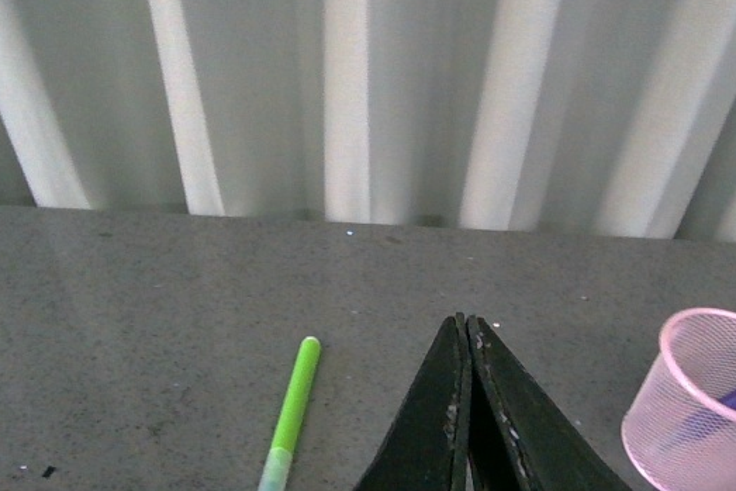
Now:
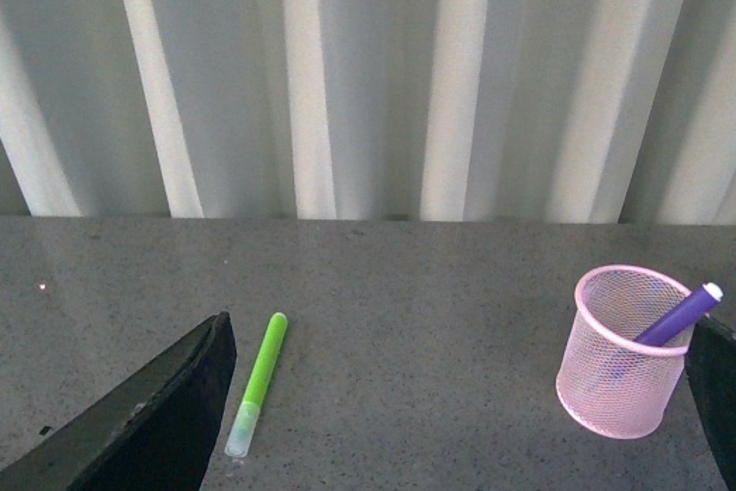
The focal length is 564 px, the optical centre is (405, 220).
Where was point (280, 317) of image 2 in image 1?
[313, 341]
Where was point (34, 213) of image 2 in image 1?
[39, 203]
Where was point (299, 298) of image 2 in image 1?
[331, 317]
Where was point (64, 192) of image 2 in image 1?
[72, 181]
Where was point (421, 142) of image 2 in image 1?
[466, 143]
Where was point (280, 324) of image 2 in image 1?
[313, 350]
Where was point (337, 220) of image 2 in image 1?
[370, 224]
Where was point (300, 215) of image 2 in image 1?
[329, 217]
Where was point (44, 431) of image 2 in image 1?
[48, 473]
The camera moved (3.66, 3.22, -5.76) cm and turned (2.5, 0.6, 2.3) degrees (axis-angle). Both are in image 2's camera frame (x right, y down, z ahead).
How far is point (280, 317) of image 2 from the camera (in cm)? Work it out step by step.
In image 1: (313, 341)
Lens distortion: small
Corrected for the turn = (313, 341) rotated by (-2.5, -0.6, -2.3) degrees = (311, 371)
Parallax in y = 371 - 317 = 54 px
Pixels from centre = 371 - 220 = 151 px
Depth = (focal length * move down - pixels from centre * move ahead) / parallax = (564 * 3.22 - 151 * (-5.76)) / 54 = (1816.08 - (-869.76)) / 54 = 2685.84 / 54 = 49.7 cm
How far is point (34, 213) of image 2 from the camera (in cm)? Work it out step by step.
In image 1: (39, 203)
Lens distortion: small
Corrected for the turn = (39, 203) rotated by (-2.5, -0.6, -2.3) degrees = (31, 243)
Parallax in y = 243 - 213 = 30 px
Pixels from centre = 243 - 220 = 23 px
Depth = (focal length * move down - pixels from centre * move ahead) / parallax = (564 * 3.22 - 23 * (-5.76)) / 30 = (1816.08 - (-132.48)) / 30 = 1948.56 / 30 = 65.0 cm
